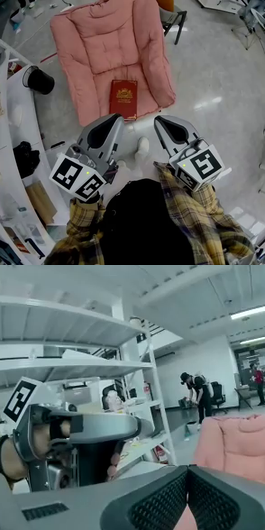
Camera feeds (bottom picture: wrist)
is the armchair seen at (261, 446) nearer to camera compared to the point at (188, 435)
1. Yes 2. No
1.

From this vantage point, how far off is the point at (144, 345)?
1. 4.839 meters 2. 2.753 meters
1.

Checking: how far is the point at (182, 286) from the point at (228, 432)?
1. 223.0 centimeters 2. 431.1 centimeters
1.

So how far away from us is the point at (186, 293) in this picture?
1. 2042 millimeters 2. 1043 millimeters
1.

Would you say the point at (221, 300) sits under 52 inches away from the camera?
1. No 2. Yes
1.

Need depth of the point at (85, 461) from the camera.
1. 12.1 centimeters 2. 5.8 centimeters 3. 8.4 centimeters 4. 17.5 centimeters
4.

